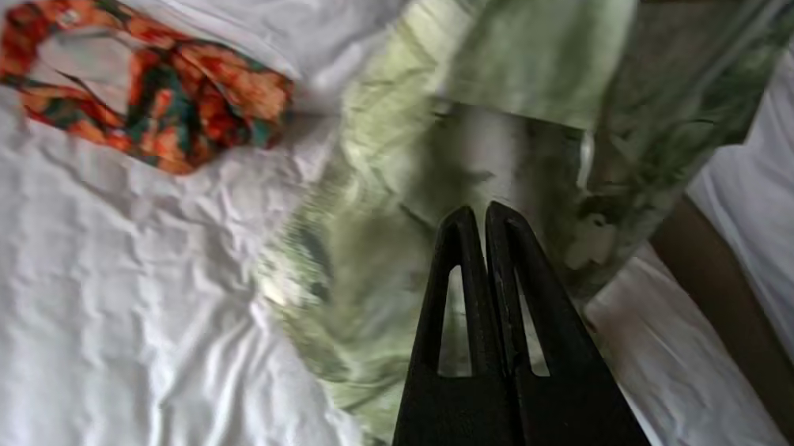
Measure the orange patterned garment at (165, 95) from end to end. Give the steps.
Physical size ≈ 45.8 cm
Edges: (2, 31), (278, 139)
Size in pixels = √((278 - 2)² + (139 - 31)²) = 296 px
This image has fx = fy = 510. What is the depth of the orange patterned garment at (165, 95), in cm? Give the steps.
Depth = focal length × physical size / size in pixels = 510 × 45.8 / 296 = 78.9 cm
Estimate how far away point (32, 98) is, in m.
0.757
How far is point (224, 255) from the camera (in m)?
0.701
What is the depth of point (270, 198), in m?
0.781
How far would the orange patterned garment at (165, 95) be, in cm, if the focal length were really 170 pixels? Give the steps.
Depth = focal length × physical size / size in pixels = 170 × 45.8 / 296 = 26.3 cm
